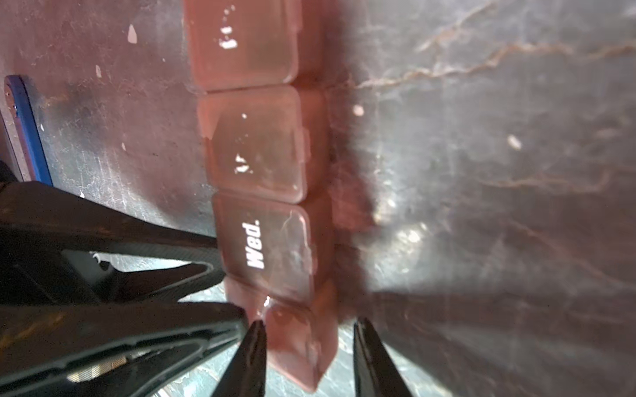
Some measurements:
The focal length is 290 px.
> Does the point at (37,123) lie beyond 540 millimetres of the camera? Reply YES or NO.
NO.
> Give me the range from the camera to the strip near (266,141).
78 millimetres.
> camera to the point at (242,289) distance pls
103 millimetres.
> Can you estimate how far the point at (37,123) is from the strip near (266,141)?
304 millimetres.
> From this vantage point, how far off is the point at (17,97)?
246 millimetres.
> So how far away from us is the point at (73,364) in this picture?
76 millimetres.
